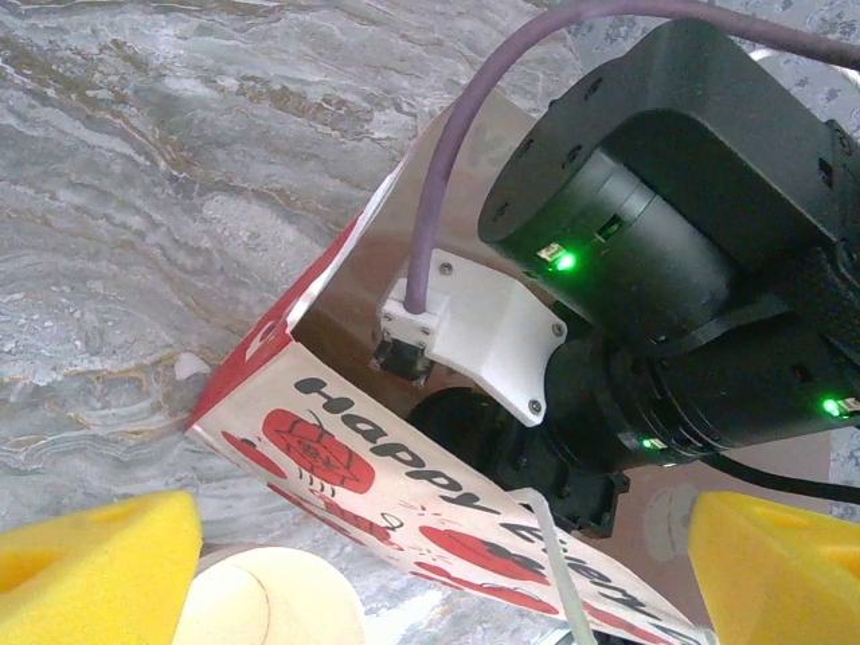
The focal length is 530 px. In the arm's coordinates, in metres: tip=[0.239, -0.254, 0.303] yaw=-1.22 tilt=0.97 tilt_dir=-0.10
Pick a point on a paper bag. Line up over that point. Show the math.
Paper bag: at (425, 523)
Spot straight below the gripper: (196, 532)
Gap right in the picture ≈ 0.068 m
Gap up in the picture ≈ 0.004 m
Picture right, in the arm's axes = (cos(yaw), sin(yaw)) = (cos(-1.22), sin(-1.22)) = (0.344, -0.939)
Picture up, in the arm's axes = (-sin(yaw), cos(yaw)) = (0.939, 0.344)
Move = gap right × picture right + gap up × picture up = 0.068 × (0.344, -0.939) + 0.004 × (0.939, 0.344) = (0.027, -0.062) m
Goal = tip + move = (0.239, -0.254) + (0.027, -0.062) = (0.266, -0.316) m
Distance to move = √(0.027² + (-0.062)²) = 0.068 m
Lined up already (within 0.02 m)? 0.068 ≥ 0.02, so no
